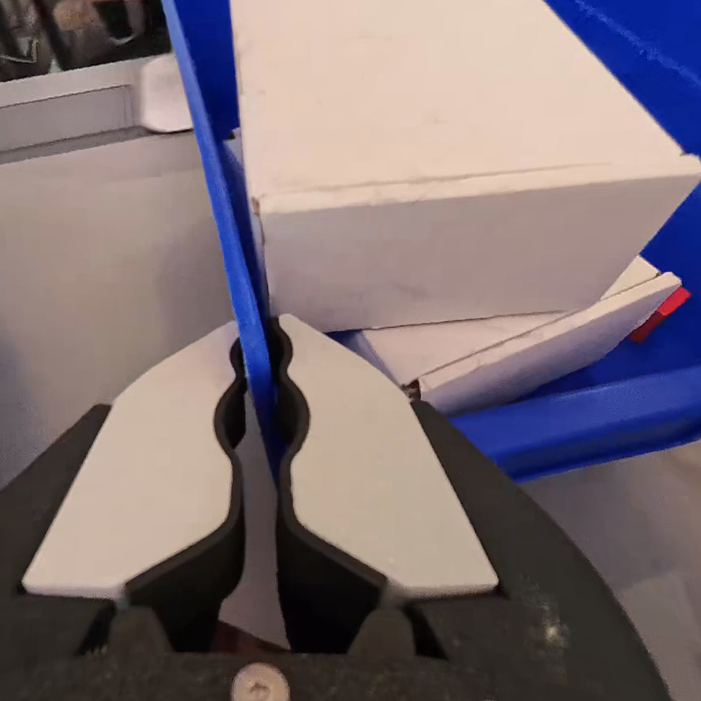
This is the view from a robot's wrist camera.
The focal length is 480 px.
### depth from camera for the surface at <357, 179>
I'd estimate 12.1 centimetres.

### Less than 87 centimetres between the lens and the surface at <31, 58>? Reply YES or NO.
NO.

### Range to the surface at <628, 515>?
The camera is 23.2 centimetres from the surface at <628, 515>.

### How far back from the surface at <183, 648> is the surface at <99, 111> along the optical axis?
Depth difference is 26.4 centimetres.

